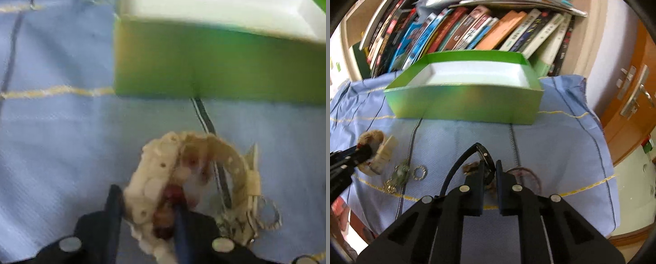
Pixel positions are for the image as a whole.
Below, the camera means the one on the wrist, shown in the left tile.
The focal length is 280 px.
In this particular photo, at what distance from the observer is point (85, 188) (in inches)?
6.72

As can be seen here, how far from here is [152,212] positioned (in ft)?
0.357

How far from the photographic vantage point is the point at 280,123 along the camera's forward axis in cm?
22.7

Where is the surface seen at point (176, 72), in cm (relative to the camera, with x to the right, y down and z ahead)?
(1.0, -4.4, 20.3)

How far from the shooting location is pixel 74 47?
0.253m

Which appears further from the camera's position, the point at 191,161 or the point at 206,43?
the point at 206,43

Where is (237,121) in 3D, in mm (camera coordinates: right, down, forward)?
(61, -8, 221)

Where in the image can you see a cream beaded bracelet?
(159, 169)

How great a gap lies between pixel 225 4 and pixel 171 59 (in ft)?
0.705

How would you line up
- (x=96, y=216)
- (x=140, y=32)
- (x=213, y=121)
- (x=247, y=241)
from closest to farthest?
(x=96, y=216)
(x=247, y=241)
(x=140, y=32)
(x=213, y=121)

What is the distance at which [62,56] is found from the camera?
0.798 feet

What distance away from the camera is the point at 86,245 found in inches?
3.14

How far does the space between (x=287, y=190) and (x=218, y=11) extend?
0.802 feet

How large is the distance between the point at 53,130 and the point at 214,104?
131 mm

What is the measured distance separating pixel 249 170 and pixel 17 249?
137 mm

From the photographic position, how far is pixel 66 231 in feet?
0.496

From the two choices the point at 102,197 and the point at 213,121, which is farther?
the point at 213,121

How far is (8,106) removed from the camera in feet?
0.662
